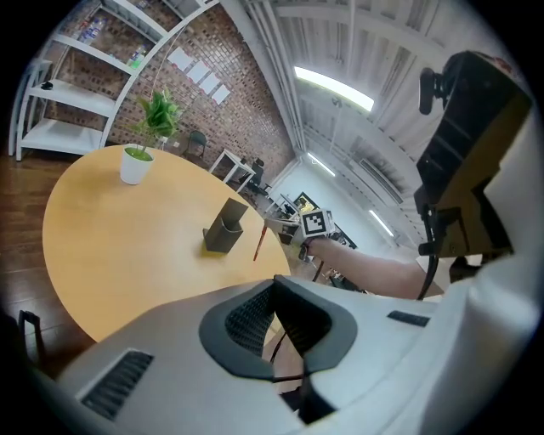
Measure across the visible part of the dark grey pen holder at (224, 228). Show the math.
Actual span ~ 8.7 cm
Opposite edges: (215, 219), (239, 237)
Apparent span = sqrt((239 - 215)**2 + (237 - 219)**2) = 30 px
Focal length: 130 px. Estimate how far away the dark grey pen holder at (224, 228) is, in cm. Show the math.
Distance = focal length * actual span / apparent span = 130 * 8.7 / 30 = 37.7 cm
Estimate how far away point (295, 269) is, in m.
2.257
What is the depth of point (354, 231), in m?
3.931
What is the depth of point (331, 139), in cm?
284.4
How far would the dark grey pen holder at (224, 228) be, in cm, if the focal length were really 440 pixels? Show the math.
Distance = focal length * actual span / apparent span = 440 * 8.7 / 30 = 127.6 cm
